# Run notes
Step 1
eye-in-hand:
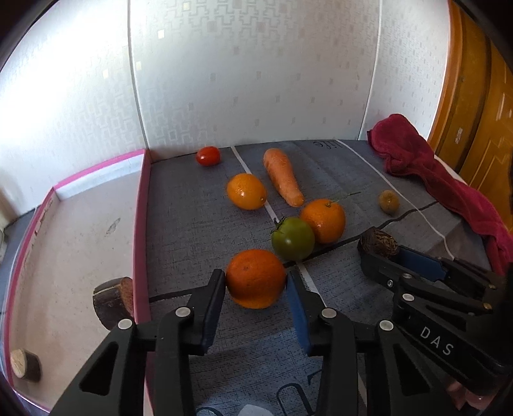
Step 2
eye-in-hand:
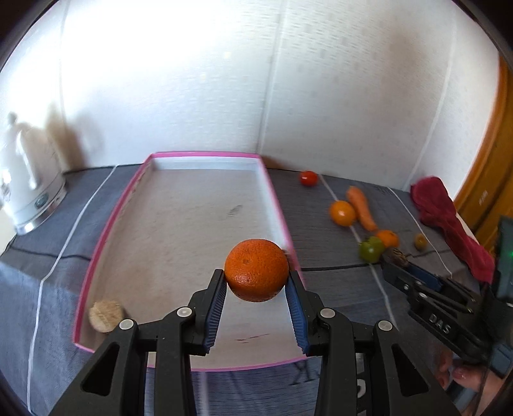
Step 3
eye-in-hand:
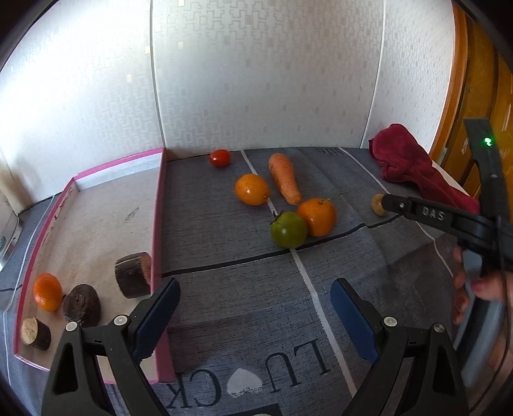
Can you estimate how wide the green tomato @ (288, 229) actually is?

around 33 mm

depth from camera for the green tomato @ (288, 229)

around 164 mm

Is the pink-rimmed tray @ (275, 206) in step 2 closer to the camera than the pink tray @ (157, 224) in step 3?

no

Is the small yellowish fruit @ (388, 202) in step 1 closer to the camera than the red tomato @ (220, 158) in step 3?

yes

